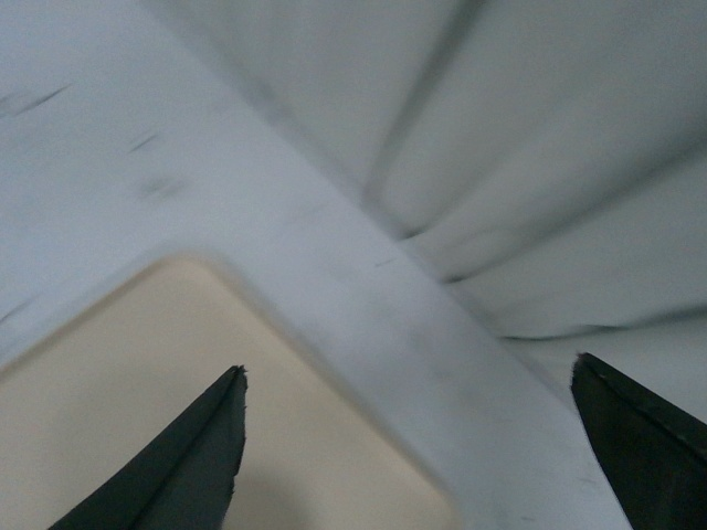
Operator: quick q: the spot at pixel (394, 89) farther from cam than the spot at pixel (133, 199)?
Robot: no
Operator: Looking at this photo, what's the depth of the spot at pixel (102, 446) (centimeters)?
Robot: 27.7cm
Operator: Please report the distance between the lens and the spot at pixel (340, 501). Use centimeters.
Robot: 30.5cm
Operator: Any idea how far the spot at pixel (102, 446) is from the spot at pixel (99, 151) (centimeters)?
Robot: 22.9cm
